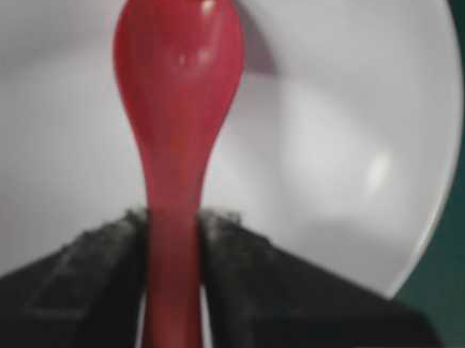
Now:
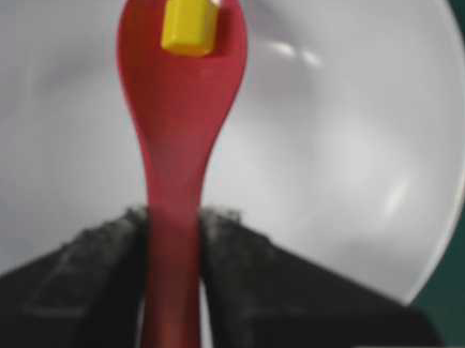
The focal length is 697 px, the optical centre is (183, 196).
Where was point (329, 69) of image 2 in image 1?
[306, 30]
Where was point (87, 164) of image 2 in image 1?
[46, 136]
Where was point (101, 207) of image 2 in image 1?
[62, 182]
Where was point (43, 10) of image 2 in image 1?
out of view
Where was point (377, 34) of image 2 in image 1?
out of view
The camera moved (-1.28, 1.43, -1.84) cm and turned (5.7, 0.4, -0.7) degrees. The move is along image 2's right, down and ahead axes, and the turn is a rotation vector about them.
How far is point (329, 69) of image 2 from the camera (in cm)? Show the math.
Same point in image 1: (306, 30)
Lens distortion: small
Corrected for the turn = (306, 30) rotated by (-5.7, -0.4, 0.7) degrees = (300, 103)
Disparity in y = 103 − 69 = 34 px
Pixels from centre = 103 − 196 = -93 px
Depth = (focal length × move down − pixels from centre × move ahead) ÷ disparity = (697 × 1.43 − (-93) × (-1.84)) ÷ 34 = (996.71 − 171.12) ÷ 34 = 825.59 ÷ 34 = 24.3 cm
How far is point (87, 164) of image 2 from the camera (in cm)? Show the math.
Same point in image 1: (46, 136)
Lens distortion: small
Corrected for the turn = (46, 136) rotated by (-5.7, -0.4, 0.7) degrees = (42, 204)
Disparity in x = 42 − 87 = -45 px
Pixels from centre = 42 − 183 = -141 px
Depth = (focal length × move right − pixels from centre × move ahead) ÷ disparity = (697 × (-1.28) − (-141) × (-1.84)) ÷ (-45) = (-892.16 − 259.44) ÷ (-45) = -1151.6 ÷ (-45) = 25.6 cm
